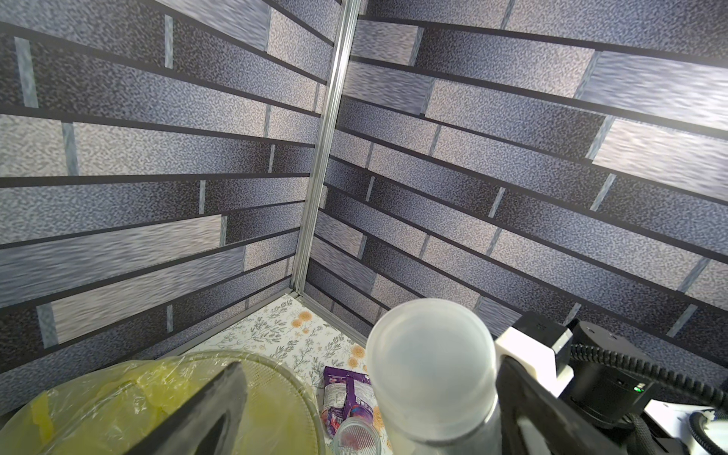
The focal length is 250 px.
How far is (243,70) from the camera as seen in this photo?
20.58 inches

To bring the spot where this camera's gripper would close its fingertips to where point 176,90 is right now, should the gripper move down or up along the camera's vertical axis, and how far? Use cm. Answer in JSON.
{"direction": "up", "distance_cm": 26.9}

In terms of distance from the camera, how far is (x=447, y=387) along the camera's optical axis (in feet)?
0.304

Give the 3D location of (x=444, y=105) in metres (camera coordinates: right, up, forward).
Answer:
(0.182, 0.268, 0.609)

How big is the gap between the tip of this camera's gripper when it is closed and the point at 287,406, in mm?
281

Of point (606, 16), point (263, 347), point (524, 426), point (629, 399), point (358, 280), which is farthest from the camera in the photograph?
point (358, 280)

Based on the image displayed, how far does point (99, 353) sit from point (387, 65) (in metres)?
0.848

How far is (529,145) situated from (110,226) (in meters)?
0.798

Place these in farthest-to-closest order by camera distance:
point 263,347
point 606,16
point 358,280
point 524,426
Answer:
point 358,280 > point 263,347 > point 606,16 > point 524,426

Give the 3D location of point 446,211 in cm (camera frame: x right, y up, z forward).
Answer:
(20.1, 3.5, 65.0)

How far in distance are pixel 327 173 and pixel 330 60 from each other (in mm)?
296

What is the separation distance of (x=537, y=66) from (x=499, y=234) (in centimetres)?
33.1

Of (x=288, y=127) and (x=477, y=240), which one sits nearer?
(x=477, y=240)

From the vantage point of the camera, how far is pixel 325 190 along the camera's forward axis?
0.826 m

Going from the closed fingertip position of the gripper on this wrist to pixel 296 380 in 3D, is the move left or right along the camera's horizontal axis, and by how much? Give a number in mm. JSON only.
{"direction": "left", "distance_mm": 88}

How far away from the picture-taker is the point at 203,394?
7.5 centimetres

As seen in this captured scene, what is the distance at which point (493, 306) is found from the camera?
63.8cm

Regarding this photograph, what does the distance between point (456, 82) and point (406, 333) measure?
0.624m

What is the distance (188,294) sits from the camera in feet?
1.972

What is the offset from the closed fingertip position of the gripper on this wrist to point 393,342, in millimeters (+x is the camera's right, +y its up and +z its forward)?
(11, 5, 13)

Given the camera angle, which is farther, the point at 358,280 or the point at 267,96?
the point at 358,280

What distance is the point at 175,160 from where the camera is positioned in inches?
18.73

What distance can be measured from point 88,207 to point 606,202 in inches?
35.69

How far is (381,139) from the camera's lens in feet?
2.305

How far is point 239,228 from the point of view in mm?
659

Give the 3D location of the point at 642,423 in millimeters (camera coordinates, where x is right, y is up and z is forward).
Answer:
(225, -151, 208)

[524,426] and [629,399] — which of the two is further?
[629,399]
